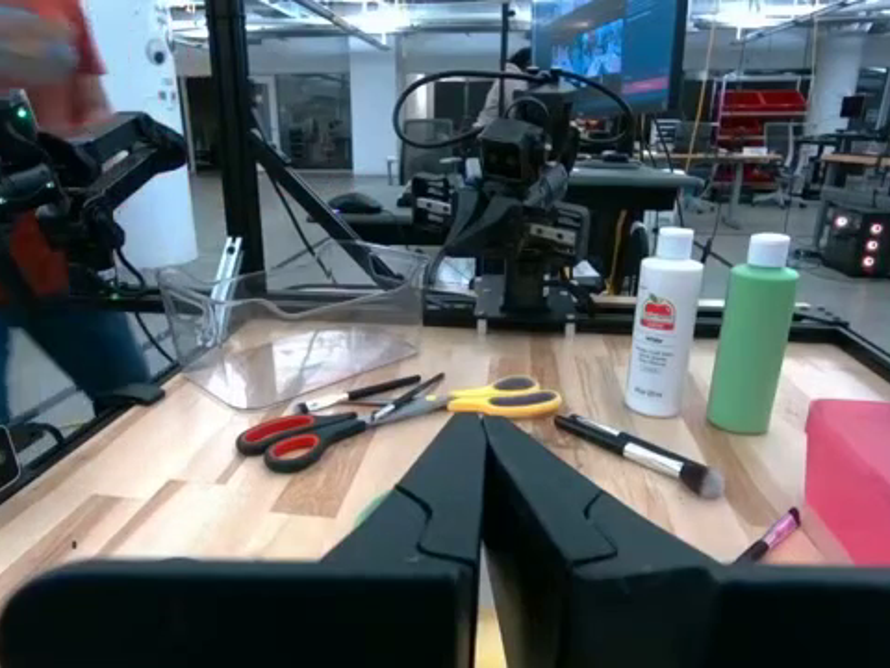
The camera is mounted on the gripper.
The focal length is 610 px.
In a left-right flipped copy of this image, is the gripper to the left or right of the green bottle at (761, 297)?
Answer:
right
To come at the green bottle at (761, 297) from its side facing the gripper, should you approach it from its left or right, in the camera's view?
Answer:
left
